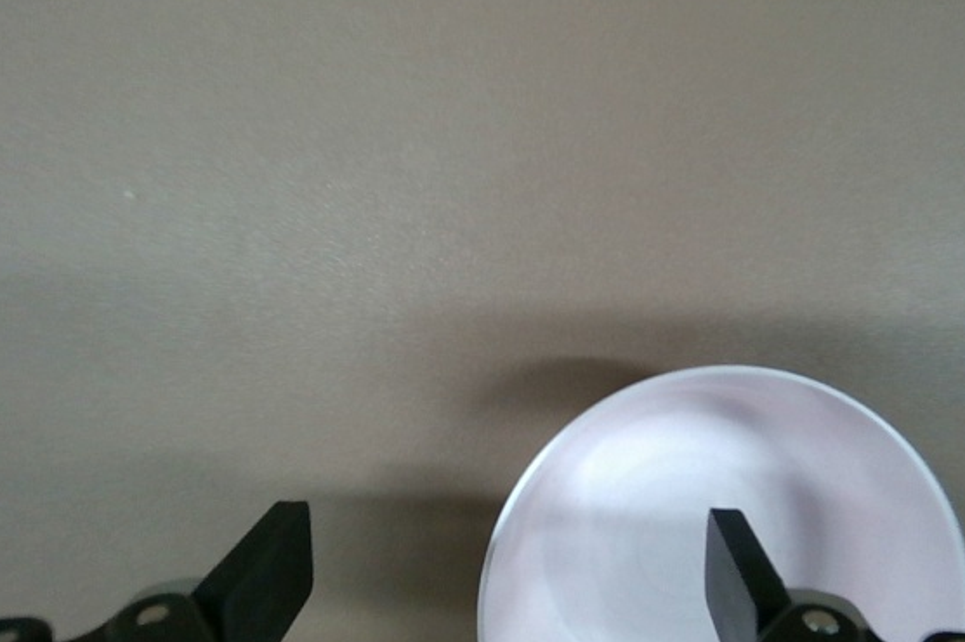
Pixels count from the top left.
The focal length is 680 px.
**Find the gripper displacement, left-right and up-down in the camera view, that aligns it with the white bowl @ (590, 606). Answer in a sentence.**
Pointing the fingers straight at the white bowl @ (590, 606) calls for a shift of 2.1 cm right and 2.9 cm down.

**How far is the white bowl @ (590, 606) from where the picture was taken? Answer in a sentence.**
Along the camera's viewing axis, the white bowl @ (590, 606) is 19.0 cm out.

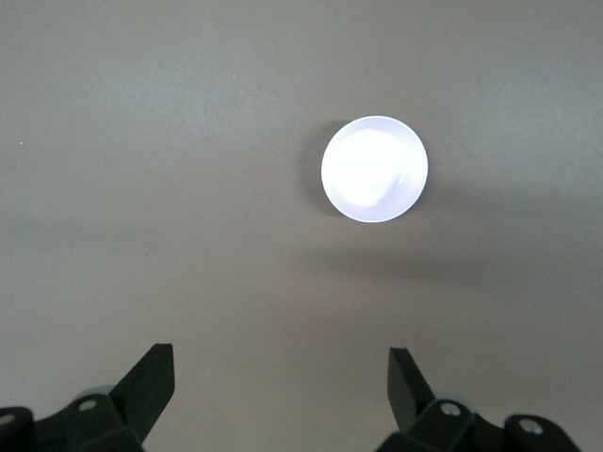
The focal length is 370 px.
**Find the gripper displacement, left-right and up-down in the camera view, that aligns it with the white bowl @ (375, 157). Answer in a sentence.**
Pointing the fingers straight at the white bowl @ (375, 157) calls for a shift of 9.6 cm right and 12.5 cm up.

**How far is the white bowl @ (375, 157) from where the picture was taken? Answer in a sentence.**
Along the camera's viewing axis, the white bowl @ (375, 157) is 44.1 cm out.

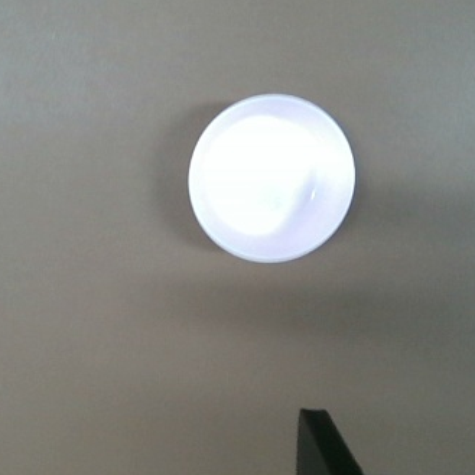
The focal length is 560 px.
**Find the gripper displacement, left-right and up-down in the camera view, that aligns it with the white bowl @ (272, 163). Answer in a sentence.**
Pointing the fingers straight at the white bowl @ (272, 163) calls for a shift of 8.9 cm right and 8.8 cm up.

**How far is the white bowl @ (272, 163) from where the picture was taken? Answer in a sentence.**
Along the camera's viewing axis, the white bowl @ (272, 163) is 43.3 cm out.

